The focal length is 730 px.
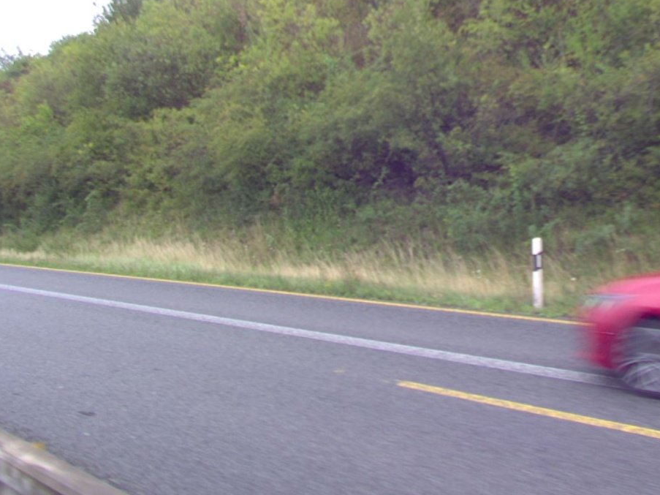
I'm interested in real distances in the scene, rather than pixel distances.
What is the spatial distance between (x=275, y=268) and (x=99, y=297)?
4.27 m

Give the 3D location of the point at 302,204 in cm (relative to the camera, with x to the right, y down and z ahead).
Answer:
(-67, -111, 1933)

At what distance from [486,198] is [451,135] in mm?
1505

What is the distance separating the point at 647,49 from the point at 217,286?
10.2m

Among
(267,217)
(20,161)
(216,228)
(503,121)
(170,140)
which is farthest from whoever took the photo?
(20,161)

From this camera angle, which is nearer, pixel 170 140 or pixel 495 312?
pixel 495 312

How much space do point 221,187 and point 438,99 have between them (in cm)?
829

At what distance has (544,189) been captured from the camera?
13.7 m

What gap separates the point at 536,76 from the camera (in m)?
14.8

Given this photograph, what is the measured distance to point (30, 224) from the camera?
3320 centimetres

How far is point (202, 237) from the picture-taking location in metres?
21.9

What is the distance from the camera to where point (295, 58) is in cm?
2367

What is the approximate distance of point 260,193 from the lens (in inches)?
816

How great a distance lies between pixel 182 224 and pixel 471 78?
37.7 ft

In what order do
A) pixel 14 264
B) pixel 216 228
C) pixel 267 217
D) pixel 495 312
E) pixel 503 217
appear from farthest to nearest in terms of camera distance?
pixel 14 264 > pixel 216 228 > pixel 267 217 > pixel 503 217 > pixel 495 312

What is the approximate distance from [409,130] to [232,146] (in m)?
5.80

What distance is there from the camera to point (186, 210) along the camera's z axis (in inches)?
946

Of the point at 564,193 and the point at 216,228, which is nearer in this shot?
the point at 564,193

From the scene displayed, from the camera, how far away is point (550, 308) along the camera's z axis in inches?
411

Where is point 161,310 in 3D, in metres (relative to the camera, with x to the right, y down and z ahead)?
(-2.57, 0.94, 11.91)

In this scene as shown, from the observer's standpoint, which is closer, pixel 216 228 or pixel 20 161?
pixel 216 228

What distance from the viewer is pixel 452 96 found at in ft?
50.5

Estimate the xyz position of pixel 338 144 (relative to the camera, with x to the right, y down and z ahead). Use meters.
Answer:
(0.24, -2.45, 17.84)
